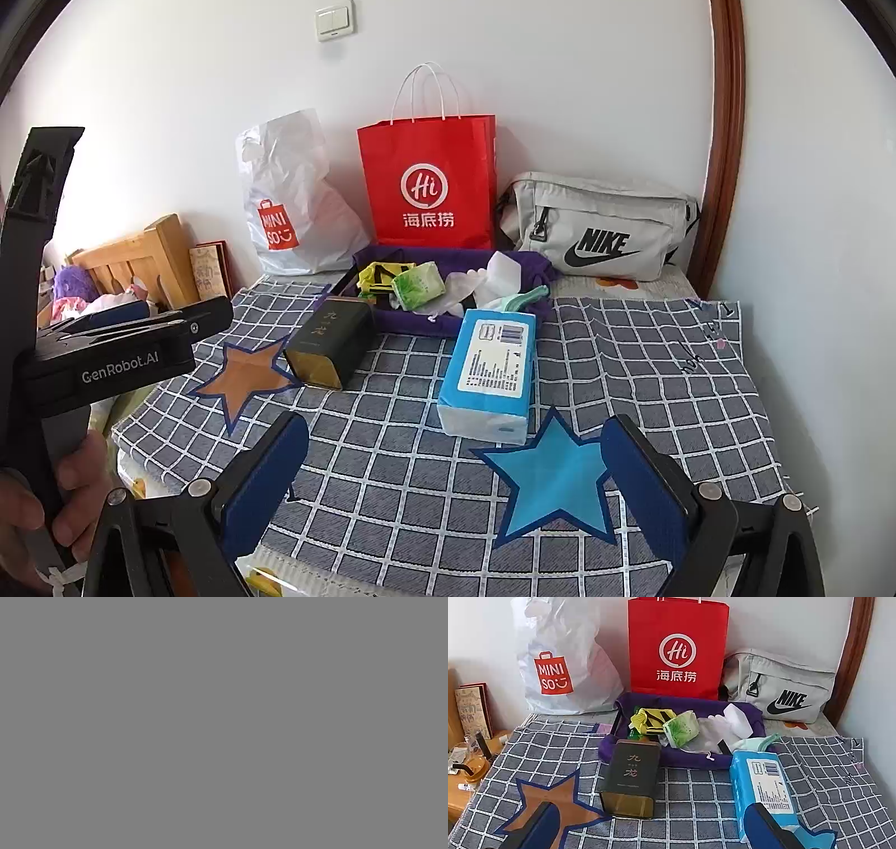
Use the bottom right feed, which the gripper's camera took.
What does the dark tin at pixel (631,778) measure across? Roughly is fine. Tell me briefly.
8 cm or so.
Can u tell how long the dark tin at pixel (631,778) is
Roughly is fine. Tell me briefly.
Probably 13 cm.
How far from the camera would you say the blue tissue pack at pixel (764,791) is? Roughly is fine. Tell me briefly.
34 cm.
